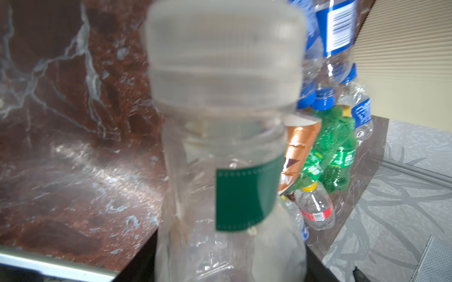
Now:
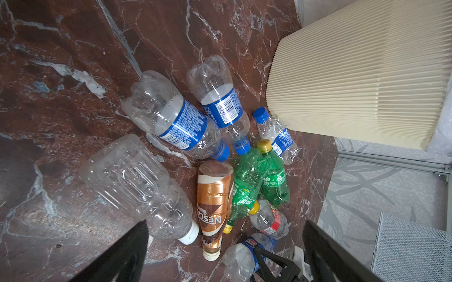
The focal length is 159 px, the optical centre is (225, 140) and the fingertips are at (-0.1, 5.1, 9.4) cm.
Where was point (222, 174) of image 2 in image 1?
[313, 118]
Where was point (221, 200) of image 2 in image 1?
[300, 155]
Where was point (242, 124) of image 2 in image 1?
[342, 63]
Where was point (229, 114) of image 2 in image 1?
[335, 37]
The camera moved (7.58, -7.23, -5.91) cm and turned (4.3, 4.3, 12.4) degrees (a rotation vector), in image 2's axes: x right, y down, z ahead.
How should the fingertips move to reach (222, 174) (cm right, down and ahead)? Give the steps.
In image 1: (313, 118)
Lens distortion: small
Corrected for the turn = (313, 118) rotated by (-4.3, -4.3, -12.4) degrees = (292, 114)
Shift in x = 292 - 222 = 70 px
Pixels from centre = 292 - 225 = 67 px
Depth = (focal length * move right - pixels from centre * move ahead) / shift = (159 * 7.58 - 67 * (-5.91)) / 70 = (1205.22 - (-395.97)) / 70 = 1601.19 / 70 = 22.9 cm
Right of the camera ~ -0.4 cm
Down from the camera ~ 4.6 cm
From the fingertips = (right, down, depth) - fingertips = (-0.4, 4.6, 22.9) - (-0.1, 5.1, 9.4) = (-0.3, -0.5, 13.5) cm
Would the fingertips close on that exact spot? no
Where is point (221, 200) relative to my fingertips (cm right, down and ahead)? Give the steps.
In image 1: (300, 155)
Lens distortion: small
Corrected for the turn = (300, 155) rotated by (-4.3, -4.3, -12.4) degrees = (289, 152)
Shift in x = 289 - 221 = 68 px
Pixels from centre = 289 - 225 = 64 px
Depth = (focal length * move right - pixels from centre * move ahead) / shift = (159 * 7.58 - 64 * (-5.91)) / 68 = (1205.22 - (-378.24)) / 68 = 1583.46 / 68 = 23.3 cm
Right of the camera ~ -0.6 cm
Down from the camera ~ 8.3 cm
From the fingertips = (right, down, depth) - fingertips = (-0.6, 8.3, 23.3) - (-0.1, 5.1, 9.4) = (-0.5, 3.2, 13.9) cm
Would the fingertips close on that exact spot? no
